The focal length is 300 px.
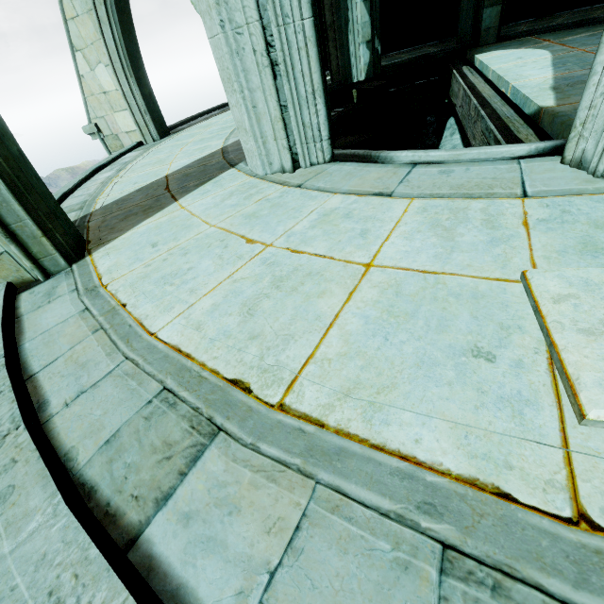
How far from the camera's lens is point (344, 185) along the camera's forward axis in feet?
9.68

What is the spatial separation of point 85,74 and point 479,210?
897cm

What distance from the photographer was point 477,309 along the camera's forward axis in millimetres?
1479

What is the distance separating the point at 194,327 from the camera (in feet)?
6.02

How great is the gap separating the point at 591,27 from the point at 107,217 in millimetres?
10556

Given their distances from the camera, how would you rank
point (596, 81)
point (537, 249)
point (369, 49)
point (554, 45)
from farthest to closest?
point (369, 49)
point (554, 45)
point (596, 81)
point (537, 249)

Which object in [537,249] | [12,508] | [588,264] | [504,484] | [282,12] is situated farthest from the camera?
[282,12]

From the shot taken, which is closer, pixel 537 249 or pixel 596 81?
pixel 537 249

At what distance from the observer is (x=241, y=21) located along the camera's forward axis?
277 cm

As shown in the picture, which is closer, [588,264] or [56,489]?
[56,489]

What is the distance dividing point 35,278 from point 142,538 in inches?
112

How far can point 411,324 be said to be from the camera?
1497 mm

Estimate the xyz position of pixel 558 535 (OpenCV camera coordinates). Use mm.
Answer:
(708, 646, 835)

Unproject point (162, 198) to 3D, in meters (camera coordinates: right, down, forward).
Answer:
(-1.80, -1.33, 3.90)

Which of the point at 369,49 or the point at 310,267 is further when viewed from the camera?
the point at 369,49

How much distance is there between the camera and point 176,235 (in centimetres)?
293

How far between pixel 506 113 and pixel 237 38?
371cm

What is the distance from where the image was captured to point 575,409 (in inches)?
41.1

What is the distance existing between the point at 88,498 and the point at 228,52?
364 centimetres

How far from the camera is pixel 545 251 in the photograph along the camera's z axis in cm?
167

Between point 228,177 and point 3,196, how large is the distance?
7.34 feet

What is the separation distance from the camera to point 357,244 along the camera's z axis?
6.97 ft

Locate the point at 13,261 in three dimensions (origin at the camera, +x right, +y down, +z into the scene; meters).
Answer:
(-2.58, -0.36, 2.70)
